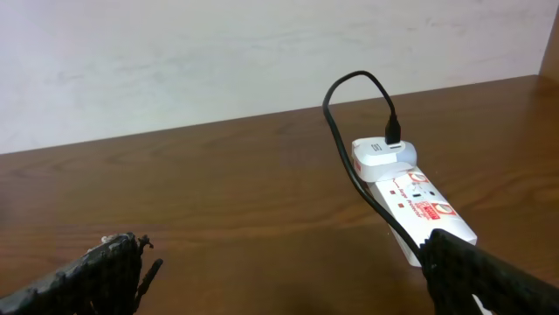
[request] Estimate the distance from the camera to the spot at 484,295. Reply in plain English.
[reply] Its depth is about 7.0 cm.
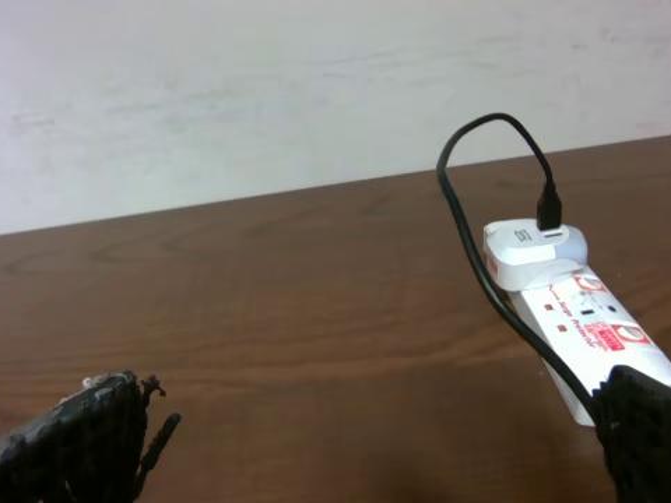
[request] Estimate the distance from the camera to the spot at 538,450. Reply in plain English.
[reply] Its depth is about 24.1 cm.
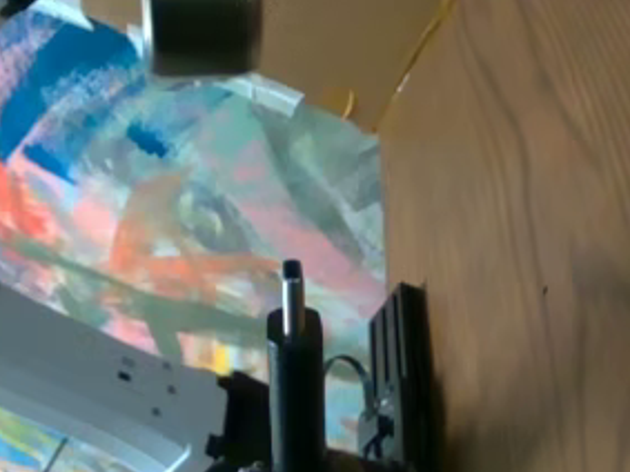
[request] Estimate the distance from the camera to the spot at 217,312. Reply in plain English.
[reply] Its depth is about 118.4 cm.
